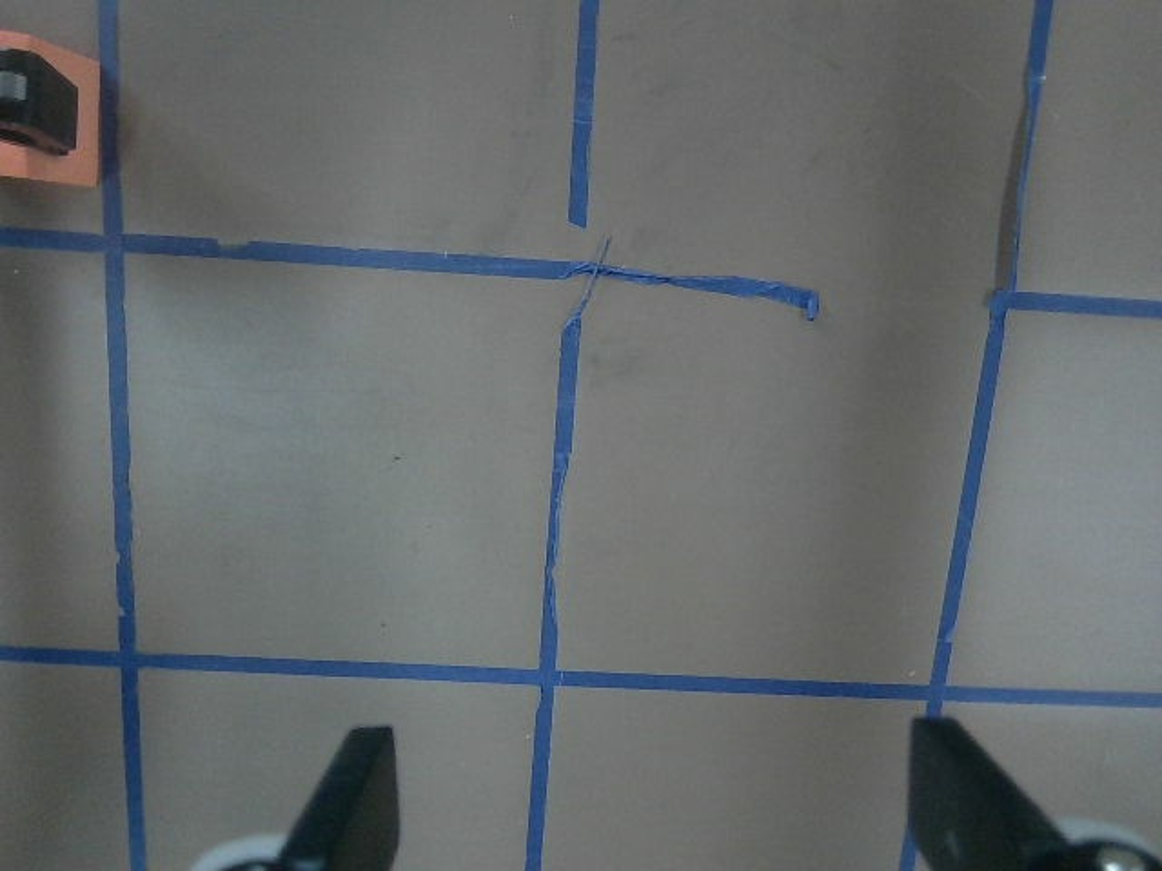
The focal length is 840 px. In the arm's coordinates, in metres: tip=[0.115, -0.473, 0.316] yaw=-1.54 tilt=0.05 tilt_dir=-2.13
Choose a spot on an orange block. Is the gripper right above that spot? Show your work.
Orange block: at (78, 167)
Spot straight below the gripper: (585, 465)
Error right in the image ≈ -0.245 m
Error up in the image ≈ 0.161 m
Image right, in the arm's axes = (cos(yaw), sin(yaw)) = (cos(-1.54), sin(-1.54)) = (0.031, -1.000)
Image up, in the arm's axes = (-sin(yaw), cos(yaw)) = (1.000, 0.031)
Move = error right × image right + error up × image up = -0.245 × (0.031, -1.000) + 0.161 × (1.000, 0.031) = (0.153, 0.250) m
New position = tip + move = (0.115, -0.473) + (0.153, 0.250) = (0.268, -0.223) m
Length of the move = √(0.153² + 0.250²) = 0.293 m
Lined up (within 0.02 m)? 0.293 ≥ 0.02, so no
